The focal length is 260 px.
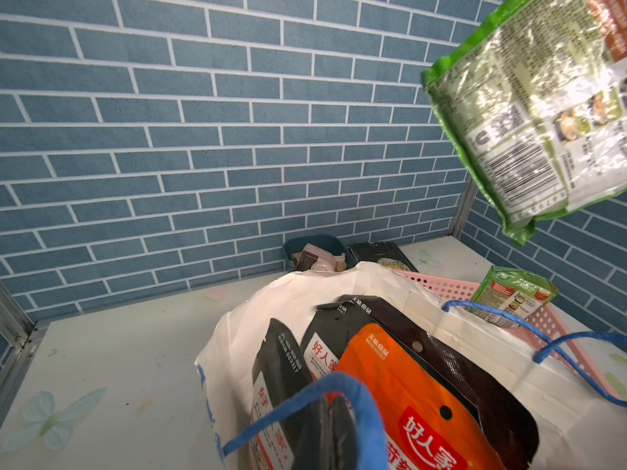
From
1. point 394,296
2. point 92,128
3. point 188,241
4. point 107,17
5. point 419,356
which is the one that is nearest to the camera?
point 419,356

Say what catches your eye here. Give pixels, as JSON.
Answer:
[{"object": "flat black packet", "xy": [385, 256]}, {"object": "blue cord handle", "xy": [347, 390]}, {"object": "dark blue tub", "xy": [318, 240]}]

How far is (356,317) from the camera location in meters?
0.238

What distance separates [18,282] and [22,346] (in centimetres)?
11.0

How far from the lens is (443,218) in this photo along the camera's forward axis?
3.052ft

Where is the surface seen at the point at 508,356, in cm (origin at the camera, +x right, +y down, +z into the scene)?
(17.2, 10.0, 21.5)

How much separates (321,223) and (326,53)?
362 millimetres

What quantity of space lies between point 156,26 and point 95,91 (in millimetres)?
132

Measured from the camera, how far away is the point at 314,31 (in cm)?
51.2

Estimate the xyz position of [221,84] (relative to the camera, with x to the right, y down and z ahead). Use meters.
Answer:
(-0.163, -0.251, 0.498)

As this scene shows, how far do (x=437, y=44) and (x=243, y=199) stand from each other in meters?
0.557

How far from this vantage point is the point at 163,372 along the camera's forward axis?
0.461 meters

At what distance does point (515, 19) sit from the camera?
15.0 centimetres

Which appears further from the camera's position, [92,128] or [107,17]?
[92,128]

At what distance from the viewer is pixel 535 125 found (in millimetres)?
156

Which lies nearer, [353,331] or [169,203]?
[353,331]

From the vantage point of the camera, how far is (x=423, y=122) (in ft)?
2.324

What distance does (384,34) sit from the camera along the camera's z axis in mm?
560
